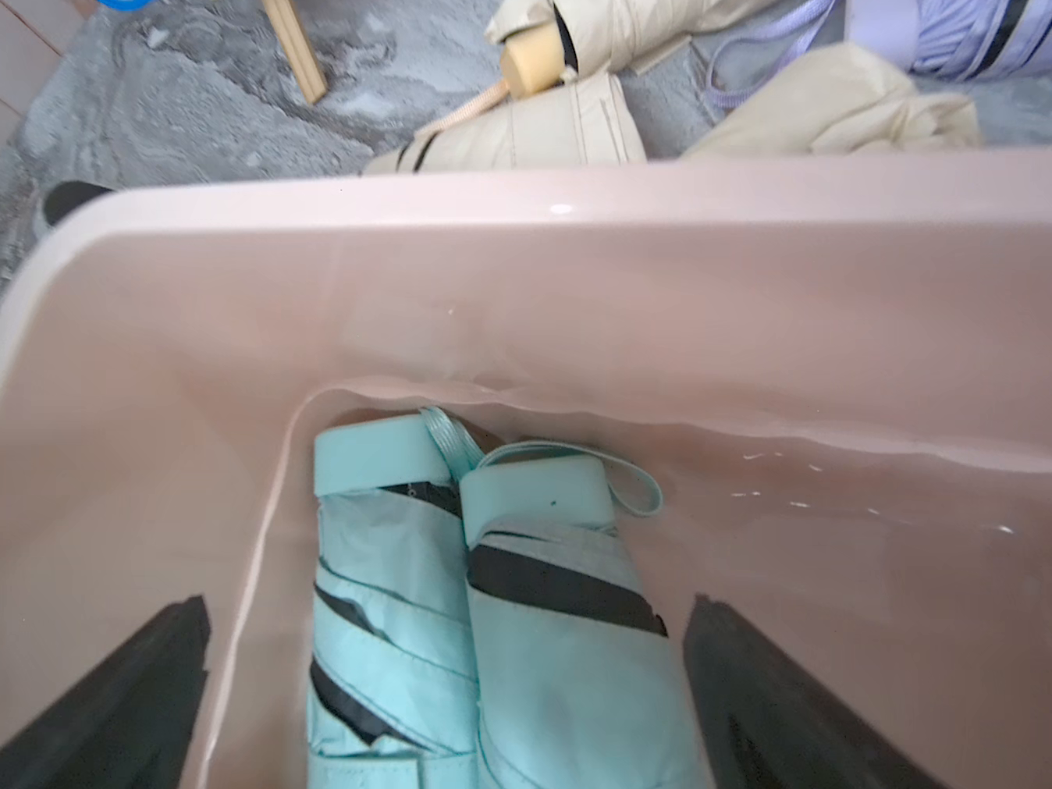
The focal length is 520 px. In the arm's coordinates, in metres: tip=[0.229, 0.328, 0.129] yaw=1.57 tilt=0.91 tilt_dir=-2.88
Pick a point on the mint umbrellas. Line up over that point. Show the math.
Mint umbrellas: pixel (558, 640)
Spot straight below the gripper: (530, 608)
Offset right in the image ≈ 0.008 m
Offset up in the image ≈ -0.007 m
Image right, in the arm's axes = (cos(yaw), sin(yaw)) = (cos(1.57), sin(1.57)) = (0.001, 1.000)
Image up, in the arm's axes = (-sin(yaw), cos(yaw)) = (-1.000, 0.001)
Move = offset right × image right + offset up × image up = 0.008 × (0.001, 1.000) + (-0.007) × (-1.000, 0.001) = (0.007, 0.008) m
Target = tip + move = (0.229, 0.328) + (0.007, 0.008) = (0.236, 0.336) m
Distance to move = √(0.007² + 0.008²) = 0.011 m
Lined up to begin with (within 0.02 m)? 0.011 < 0.02, so yes
